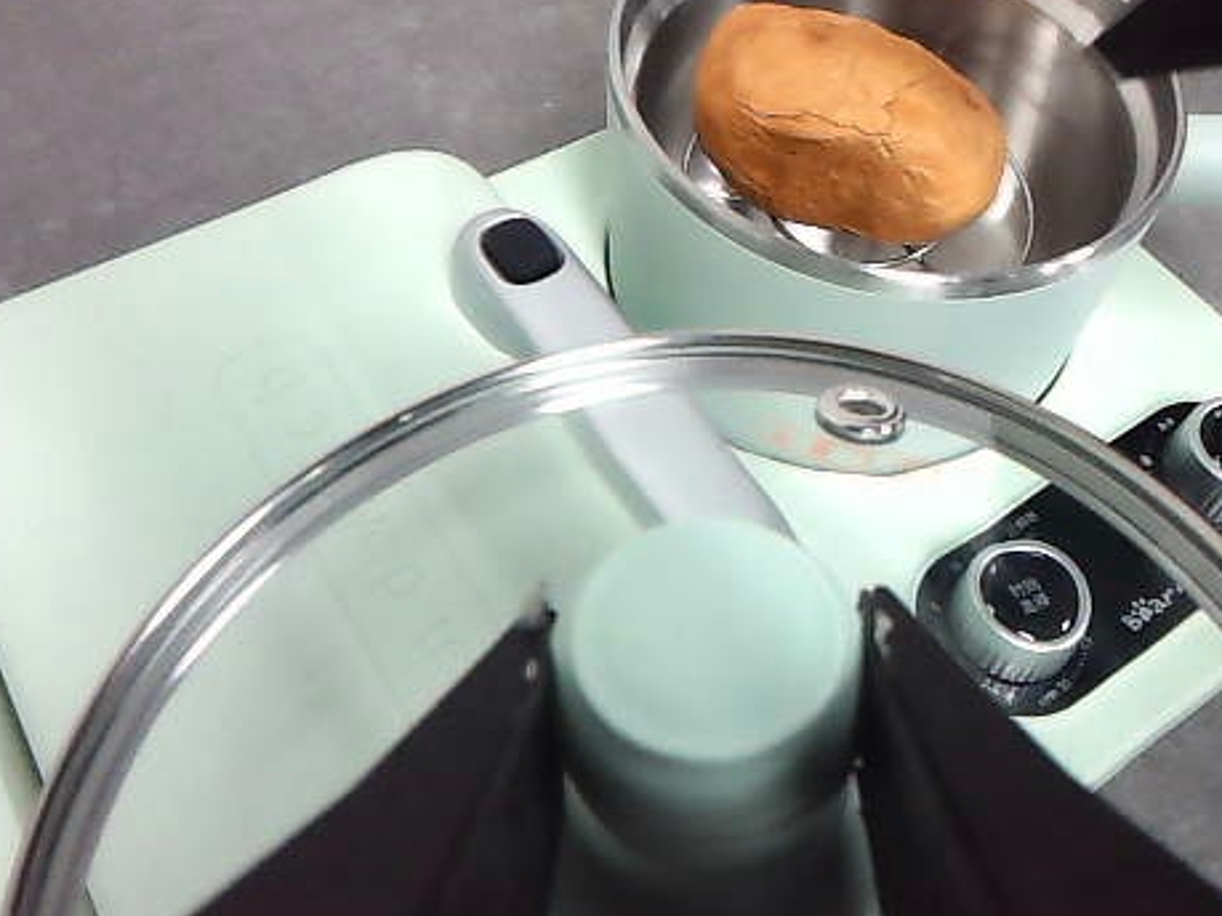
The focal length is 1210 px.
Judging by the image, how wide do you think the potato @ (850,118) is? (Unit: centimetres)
Something like 6.1 centimetres.
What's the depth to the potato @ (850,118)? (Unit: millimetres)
Looks like 328 millimetres.
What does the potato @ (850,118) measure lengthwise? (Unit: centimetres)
Probably 9.3 centimetres.
